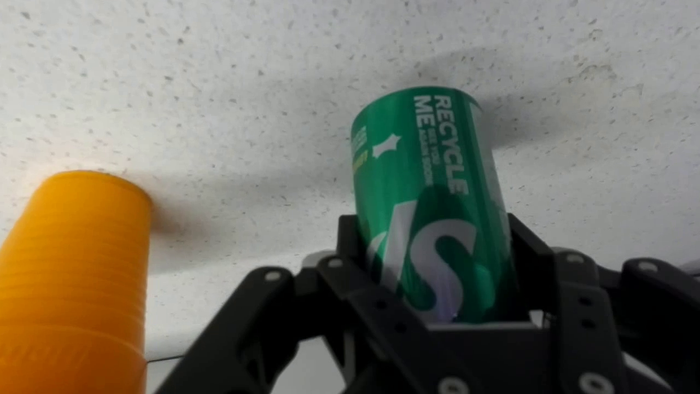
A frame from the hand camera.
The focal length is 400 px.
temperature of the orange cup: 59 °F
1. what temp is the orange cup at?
The orange cup is at 59 °F.
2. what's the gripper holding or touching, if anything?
a green can
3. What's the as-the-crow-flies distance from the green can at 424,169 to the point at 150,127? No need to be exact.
5 in.
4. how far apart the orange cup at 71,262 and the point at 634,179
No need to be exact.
13 in.
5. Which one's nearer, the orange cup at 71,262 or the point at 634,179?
The orange cup at 71,262.
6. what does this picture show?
A black gripper is holding a green can above a white speckled surface, with an orange plastic cup off to the left.
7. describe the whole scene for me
A black robotic gripper with visible screws has a green can with white lettering between its fingers. An orange plastic cup, or a stack of them, is at the lower left. The surface behind them is white with small grey speckles.
